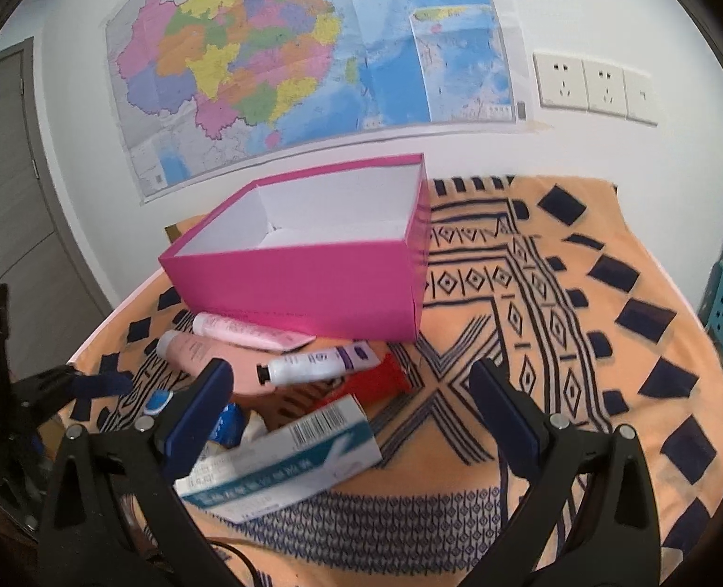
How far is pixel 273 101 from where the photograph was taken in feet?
1.302

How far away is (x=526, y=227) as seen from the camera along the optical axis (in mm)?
359

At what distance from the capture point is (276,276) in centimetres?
23.9

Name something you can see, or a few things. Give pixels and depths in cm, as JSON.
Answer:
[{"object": "teal-and-white carton", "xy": [287, 460], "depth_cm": 12.3}, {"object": "open pink box", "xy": [305, 268], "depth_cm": 22.4}, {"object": "black cap", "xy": [263, 373], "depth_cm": 21.2}, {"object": "map", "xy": [291, 76], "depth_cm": 36.2}]

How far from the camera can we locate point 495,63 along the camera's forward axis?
0.276 meters

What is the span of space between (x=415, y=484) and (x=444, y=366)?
0.100 m

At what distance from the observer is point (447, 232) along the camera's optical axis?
1.247ft

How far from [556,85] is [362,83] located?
0.298 meters

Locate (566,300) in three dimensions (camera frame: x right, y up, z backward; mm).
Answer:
(211, -10, -240)

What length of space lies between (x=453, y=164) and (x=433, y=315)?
0.261 metres

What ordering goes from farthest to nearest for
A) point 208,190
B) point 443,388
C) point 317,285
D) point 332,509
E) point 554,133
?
1. point 208,190
2. point 554,133
3. point 317,285
4. point 443,388
5. point 332,509

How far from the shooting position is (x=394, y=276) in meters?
0.209

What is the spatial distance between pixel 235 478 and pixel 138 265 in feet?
3.508

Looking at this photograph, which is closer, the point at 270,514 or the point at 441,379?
the point at 270,514

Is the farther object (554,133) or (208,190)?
(208,190)

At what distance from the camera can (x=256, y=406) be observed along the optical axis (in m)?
0.193

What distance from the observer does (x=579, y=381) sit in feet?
0.566

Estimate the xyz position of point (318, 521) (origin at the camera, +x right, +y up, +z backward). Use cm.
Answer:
(-2.5, -14.6, -14.0)
